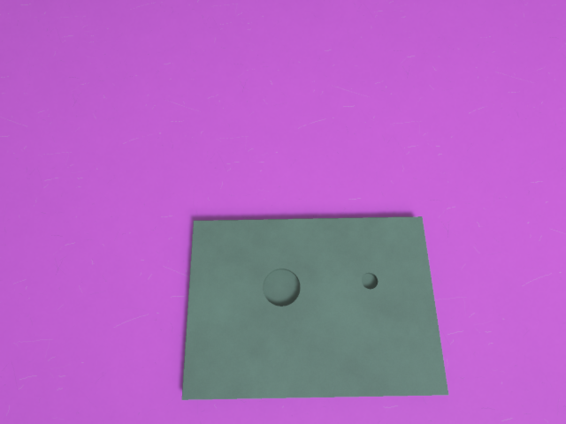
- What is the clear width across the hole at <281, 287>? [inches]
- About 1.2 in
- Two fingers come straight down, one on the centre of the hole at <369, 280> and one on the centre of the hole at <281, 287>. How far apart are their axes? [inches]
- About 2.9 in
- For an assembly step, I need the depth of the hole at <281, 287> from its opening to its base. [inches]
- About 0.3 in
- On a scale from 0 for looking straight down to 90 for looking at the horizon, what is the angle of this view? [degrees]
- About 19°
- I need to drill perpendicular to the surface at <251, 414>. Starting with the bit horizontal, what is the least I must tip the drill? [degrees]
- About 90°
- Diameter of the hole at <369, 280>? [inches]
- About 0.5 in
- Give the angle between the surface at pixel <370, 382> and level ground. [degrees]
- About 0°
